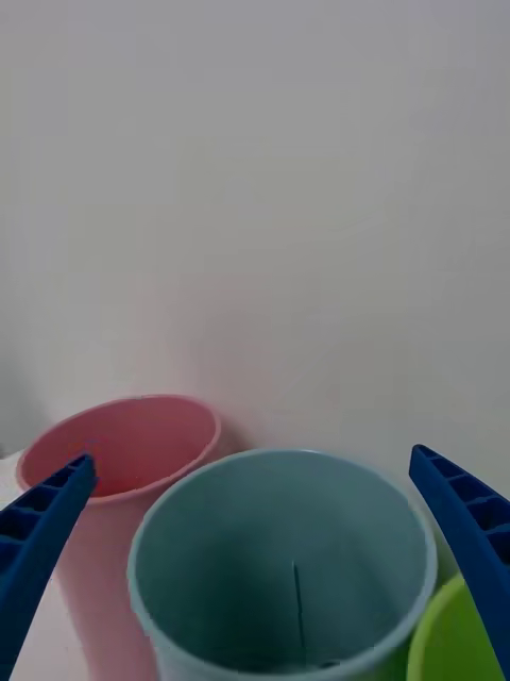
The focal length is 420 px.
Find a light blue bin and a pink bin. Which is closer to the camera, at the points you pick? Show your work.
Light blue bin: pixel (282, 554), depth ≈ 31.3 cm
Pink bin: pixel (117, 447), depth ≈ 42.3 cm
Compare the depths: 31.3 < 42.3
Answer: light blue bin
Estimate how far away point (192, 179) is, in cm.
33.1
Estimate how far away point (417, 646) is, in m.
0.165
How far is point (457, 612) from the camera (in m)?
0.184
